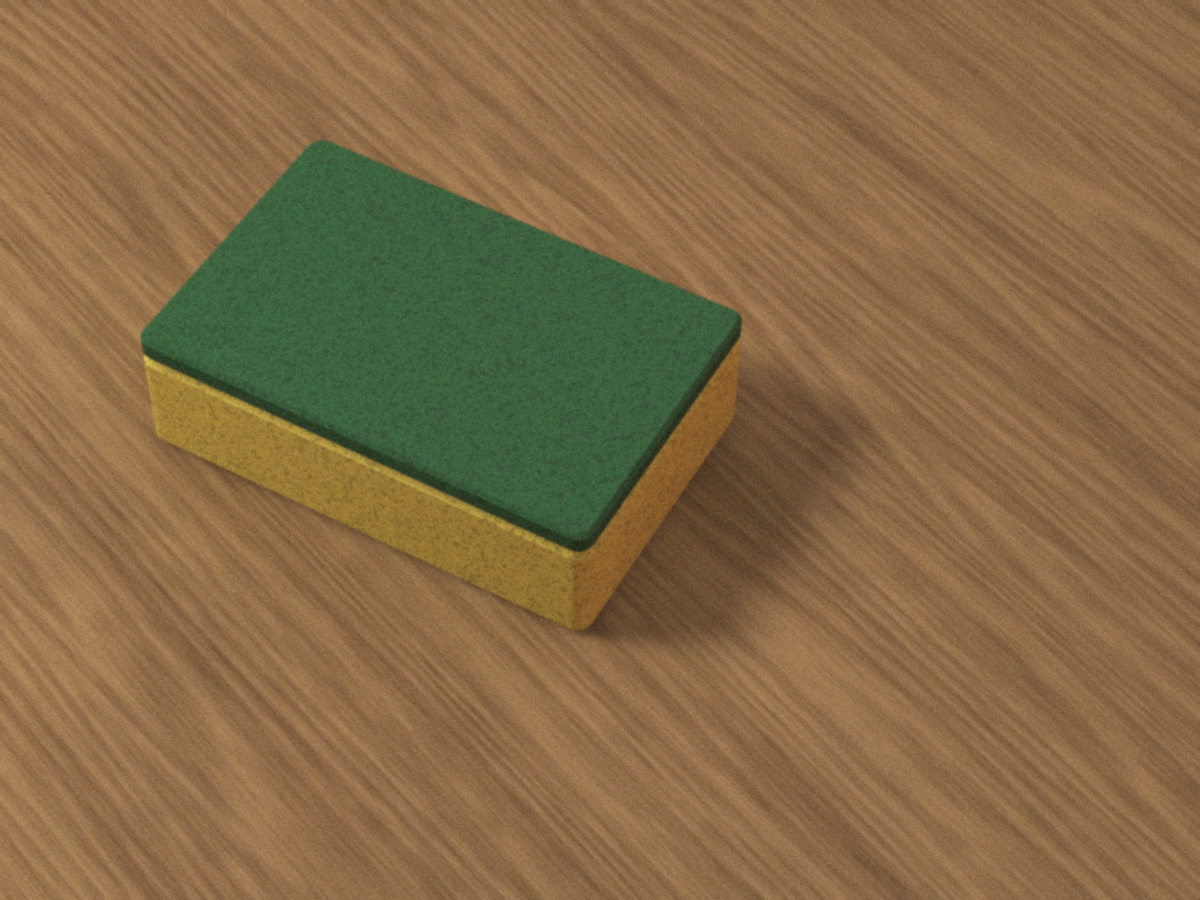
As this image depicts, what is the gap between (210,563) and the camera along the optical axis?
1.988 feet

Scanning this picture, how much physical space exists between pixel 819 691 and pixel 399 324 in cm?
12.3

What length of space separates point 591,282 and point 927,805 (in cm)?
13.9

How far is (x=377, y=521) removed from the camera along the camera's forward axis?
0.60m

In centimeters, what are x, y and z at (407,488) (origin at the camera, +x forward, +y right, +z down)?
(58.7, -4.1, 0.8)

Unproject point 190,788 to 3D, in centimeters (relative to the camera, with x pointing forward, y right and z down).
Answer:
(56.9, -8.5, 7.1)

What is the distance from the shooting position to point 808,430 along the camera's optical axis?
63.3 cm

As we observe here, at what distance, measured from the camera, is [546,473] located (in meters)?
0.58

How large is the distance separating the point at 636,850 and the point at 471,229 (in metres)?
0.15

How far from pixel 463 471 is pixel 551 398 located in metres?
0.03

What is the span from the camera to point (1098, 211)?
0.68m

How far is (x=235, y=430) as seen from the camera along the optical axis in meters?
0.61

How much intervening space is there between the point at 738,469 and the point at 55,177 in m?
0.19

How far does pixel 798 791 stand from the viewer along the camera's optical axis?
57.1cm

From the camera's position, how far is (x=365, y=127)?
2.278 feet

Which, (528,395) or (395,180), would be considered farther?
(395,180)

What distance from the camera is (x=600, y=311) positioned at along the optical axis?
60.8 cm

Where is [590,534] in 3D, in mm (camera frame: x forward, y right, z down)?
(570, -2, 18)

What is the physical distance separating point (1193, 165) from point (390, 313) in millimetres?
218

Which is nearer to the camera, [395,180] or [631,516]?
[631,516]
